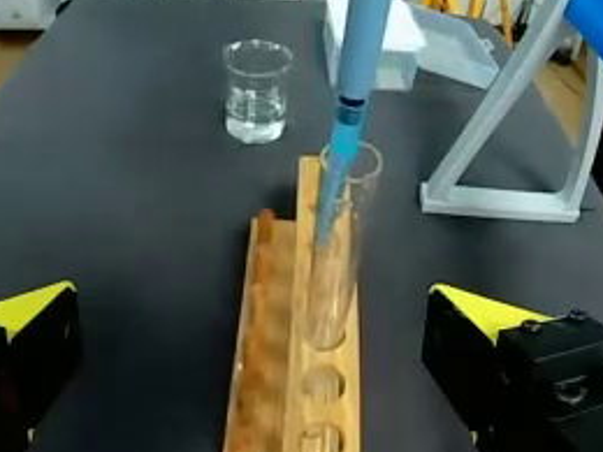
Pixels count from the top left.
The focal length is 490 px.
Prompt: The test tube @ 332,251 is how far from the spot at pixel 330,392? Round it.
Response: The segment joining the spot at pixel 330,392 and the test tube @ 332,251 has a length of 3 in.

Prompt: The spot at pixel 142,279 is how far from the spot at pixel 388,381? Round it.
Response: The segment joining the spot at pixel 388,381 and the spot at pixel 142,279 has a length of 8 in.

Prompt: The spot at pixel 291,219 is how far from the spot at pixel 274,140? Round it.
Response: The segment joining the spot at pixel 274,140 and the spot at pixel 291,219 has a length of 4 in.

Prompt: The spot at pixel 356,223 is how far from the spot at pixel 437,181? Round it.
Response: The segment joining the spot at pixel 437,181 and the spot at pixel 356,223 has a length of 10 in.

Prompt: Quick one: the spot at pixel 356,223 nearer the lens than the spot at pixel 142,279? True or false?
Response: true

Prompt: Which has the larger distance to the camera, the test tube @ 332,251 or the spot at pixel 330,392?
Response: From the camera's viewpoint, the farther of the test tube @ 332,251 and the spot at pixel 330,392 is the spot at pixel 330,392.

